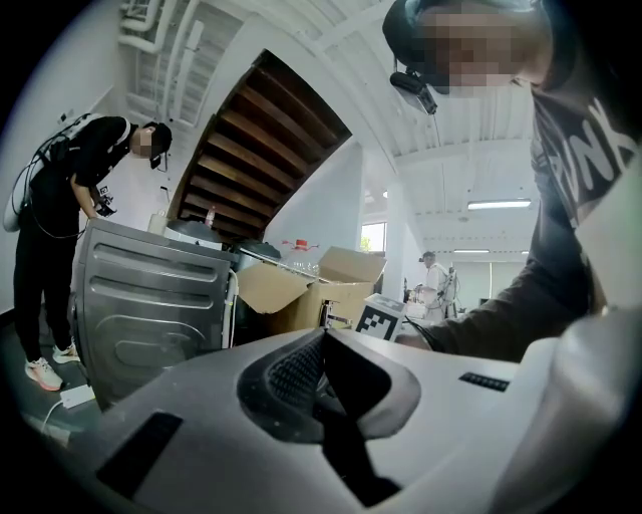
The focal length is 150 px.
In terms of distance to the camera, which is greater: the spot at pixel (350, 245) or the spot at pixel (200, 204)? spot at pixel (200, 204)
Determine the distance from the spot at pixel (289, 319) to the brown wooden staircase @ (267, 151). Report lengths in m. 1.76
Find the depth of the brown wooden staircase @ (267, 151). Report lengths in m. 1.47
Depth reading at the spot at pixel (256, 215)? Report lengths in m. 2.25
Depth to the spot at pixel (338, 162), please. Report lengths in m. 1.73
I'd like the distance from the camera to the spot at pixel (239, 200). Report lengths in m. 1.82
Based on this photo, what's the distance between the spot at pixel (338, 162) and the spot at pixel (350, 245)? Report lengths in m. 1.14
